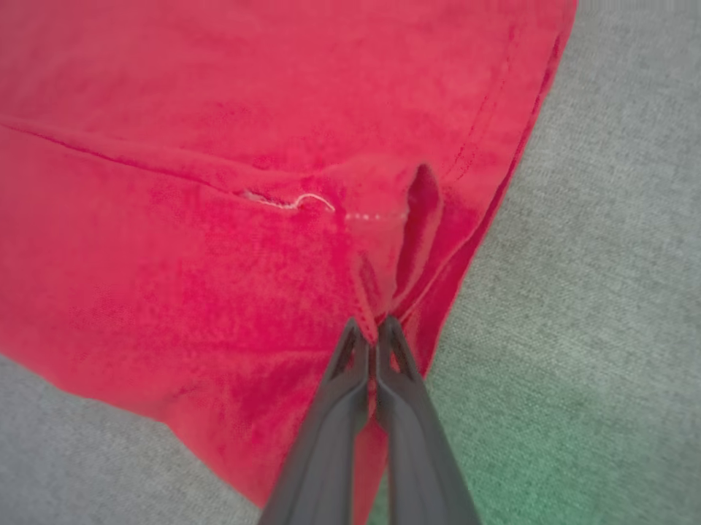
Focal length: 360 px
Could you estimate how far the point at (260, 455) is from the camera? Around 0.11m.
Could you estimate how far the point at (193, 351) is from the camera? Around 0.12m.
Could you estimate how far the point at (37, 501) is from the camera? Around 0.13m.
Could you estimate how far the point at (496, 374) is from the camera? Around 0.11m.
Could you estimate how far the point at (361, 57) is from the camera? Around 0.14m.
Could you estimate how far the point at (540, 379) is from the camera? Around 0.10m.
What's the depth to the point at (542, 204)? Around 0.12m.
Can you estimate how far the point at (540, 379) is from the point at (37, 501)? Around 0.18m.
